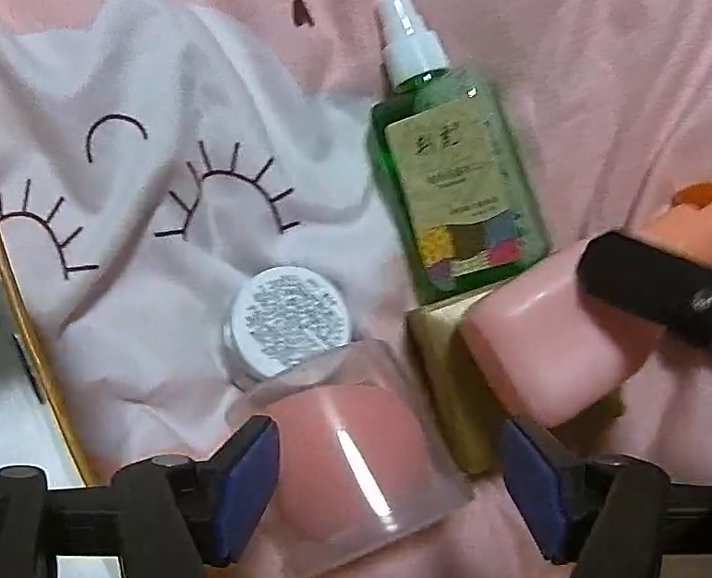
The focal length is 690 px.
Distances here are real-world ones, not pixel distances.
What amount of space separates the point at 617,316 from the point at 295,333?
9.9 centimetres

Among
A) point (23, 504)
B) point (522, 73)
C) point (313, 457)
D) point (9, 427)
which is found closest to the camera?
point (23, 504)

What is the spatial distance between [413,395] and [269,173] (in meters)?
0.09

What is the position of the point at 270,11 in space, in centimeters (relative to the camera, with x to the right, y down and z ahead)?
(-3.3, -10.3, 24.0)

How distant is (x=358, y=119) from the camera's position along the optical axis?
0.827 feet

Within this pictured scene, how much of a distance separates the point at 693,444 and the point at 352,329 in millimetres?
124

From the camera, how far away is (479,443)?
8.65 inches

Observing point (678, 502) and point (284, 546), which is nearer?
point (678, 502)

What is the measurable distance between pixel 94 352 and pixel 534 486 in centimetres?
16.1

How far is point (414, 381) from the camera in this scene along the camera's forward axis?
0.24m

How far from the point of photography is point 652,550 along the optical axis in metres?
0.07

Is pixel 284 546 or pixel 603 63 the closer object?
pixel 284 546

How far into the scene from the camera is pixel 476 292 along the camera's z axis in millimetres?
227

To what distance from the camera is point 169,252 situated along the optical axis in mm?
234

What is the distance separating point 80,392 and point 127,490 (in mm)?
141

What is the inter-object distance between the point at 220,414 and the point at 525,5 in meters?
0.18

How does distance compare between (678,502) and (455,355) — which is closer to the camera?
(678,502)

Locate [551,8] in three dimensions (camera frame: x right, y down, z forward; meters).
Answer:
(0.071, -0.103, 0.230)

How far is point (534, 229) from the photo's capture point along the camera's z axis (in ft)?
0.76

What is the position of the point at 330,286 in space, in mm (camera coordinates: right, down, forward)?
(-9, -1, 226)

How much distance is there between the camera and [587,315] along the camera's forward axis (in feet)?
0.58

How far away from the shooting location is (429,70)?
0.24 meters

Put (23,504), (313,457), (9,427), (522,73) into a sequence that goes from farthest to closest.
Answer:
(522,73) → (9,427) → (313,457) → (23,504)
